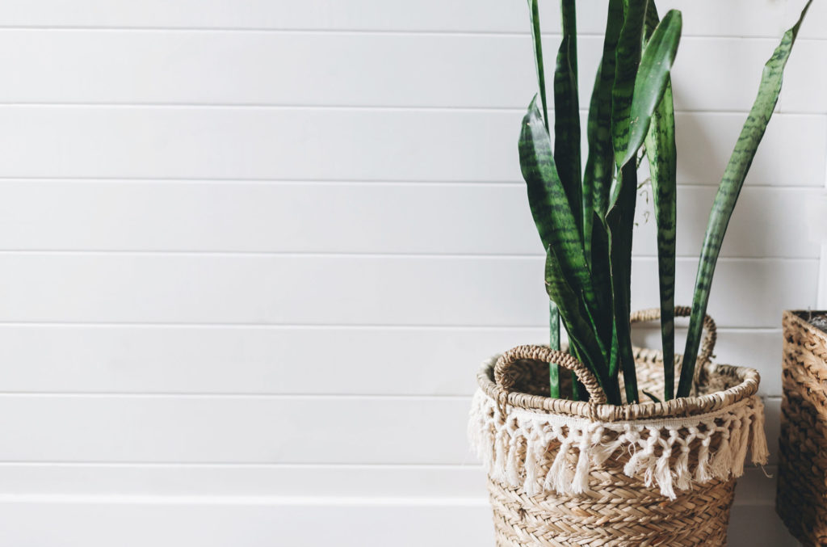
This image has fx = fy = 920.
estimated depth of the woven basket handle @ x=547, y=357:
102.2 cm
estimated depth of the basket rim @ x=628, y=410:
97.4 cm
